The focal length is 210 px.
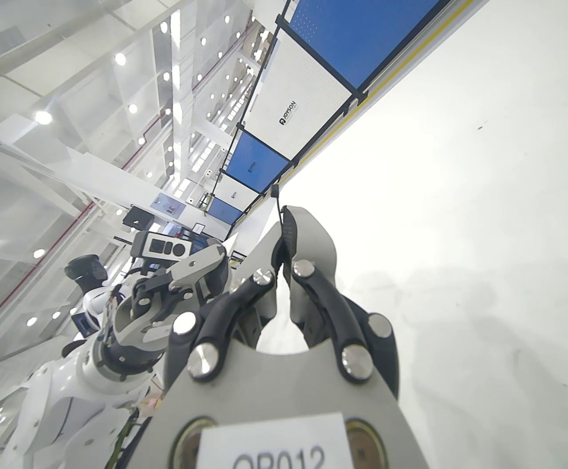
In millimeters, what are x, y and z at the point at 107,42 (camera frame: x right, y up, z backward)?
(-3204, 3167, -3451)

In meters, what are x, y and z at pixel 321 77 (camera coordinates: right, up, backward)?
(0.347, 1.513, -2.078)

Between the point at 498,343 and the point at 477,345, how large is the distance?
0.033ft

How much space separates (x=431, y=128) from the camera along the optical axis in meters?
0.23

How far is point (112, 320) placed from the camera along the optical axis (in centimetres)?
19.2

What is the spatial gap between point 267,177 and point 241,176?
564 millimetres

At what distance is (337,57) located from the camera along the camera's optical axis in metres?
1.90

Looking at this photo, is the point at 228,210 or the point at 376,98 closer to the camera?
the point at 376,98

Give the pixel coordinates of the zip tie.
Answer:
(275,191)

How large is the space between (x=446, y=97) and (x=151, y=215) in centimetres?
501.1

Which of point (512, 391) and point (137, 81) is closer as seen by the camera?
point (512, 391)

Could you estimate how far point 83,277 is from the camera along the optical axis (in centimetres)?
133.5

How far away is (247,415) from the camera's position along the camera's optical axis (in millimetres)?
47

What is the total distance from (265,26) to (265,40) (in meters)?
0.28

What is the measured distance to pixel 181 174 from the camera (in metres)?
5.83

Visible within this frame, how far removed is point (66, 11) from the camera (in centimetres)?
310.8

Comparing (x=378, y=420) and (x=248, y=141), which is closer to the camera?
(x=378, y=420)

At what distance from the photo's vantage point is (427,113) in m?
0.25
